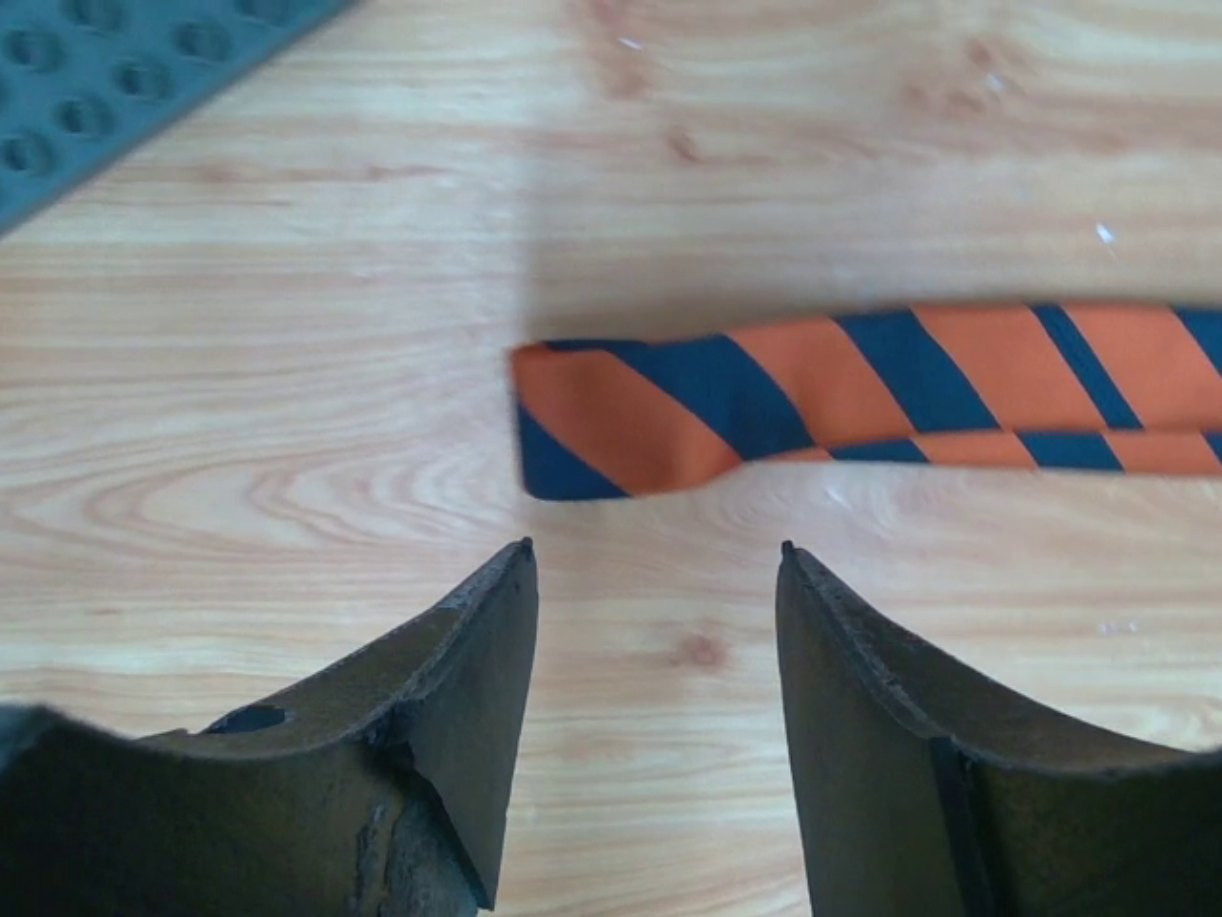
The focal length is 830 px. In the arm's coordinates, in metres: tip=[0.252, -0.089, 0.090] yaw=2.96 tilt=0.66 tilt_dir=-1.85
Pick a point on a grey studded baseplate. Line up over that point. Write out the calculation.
Grey studded baseplate: pixel (4, 94)
Spot straight below the gripper: (637, 470)
Offset right in the picture ≈ -0.142 m
Offset up in the picture ≈ 0.089 m
Picture right, in the arm's axes = (cos(yaw), sin(yaw)) = (cos(2.96), sin(2.96)) = (-0.984, 0.181)
Picture up, in the arm's axes = (-sin(yaw), cos(yaw)) = (-0.181, -0.984)
Move = offset right × picture right + offset up × picture up = -0.142 × (-0.984, 0.181) + 0.089 × (-0.181, -0.984) = (0.124, -0.113) m
Target = tip + move = (0.252, -0.089) + (0.124, -0.113) = (0.376, -0.202) m
Length of the move = √(0.124² + (-0.113)²) = 0.168 m
Already lined up (within 0.02 m)? 0.168 ≥ 0.02, so no
